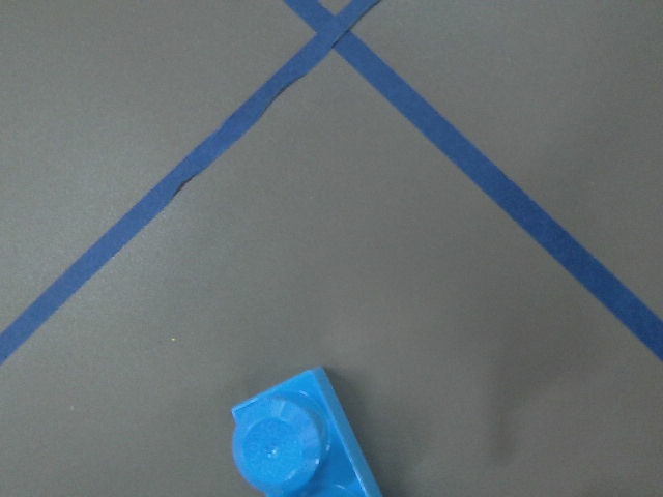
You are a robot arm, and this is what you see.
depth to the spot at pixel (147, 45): 22 cm
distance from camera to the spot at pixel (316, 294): 19 cm
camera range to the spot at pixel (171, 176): 20 cm
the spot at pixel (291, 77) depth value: 20 cm
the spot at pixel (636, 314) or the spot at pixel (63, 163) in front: the spot at pixel (636, 314)
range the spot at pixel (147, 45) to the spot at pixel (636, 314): 23 cm
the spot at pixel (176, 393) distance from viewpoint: 19 cm
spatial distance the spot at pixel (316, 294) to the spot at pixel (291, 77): 9 cm
